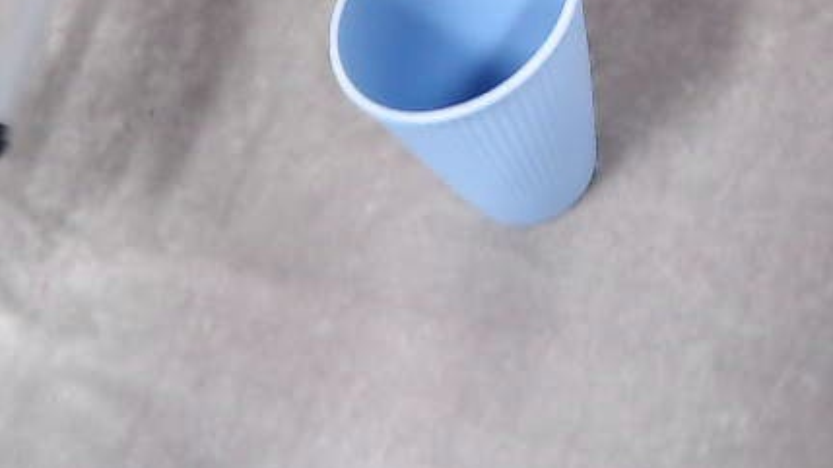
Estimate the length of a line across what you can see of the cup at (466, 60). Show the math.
True span: about 8.2 cm
Opposite edges: (335, 74), (588, 49)
Span in pixels = sqrt((588 - 335)^2 + (74 - 49)^2) = 254 px
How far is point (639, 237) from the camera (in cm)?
34.5
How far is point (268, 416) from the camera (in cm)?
39.2
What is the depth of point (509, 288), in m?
0.362
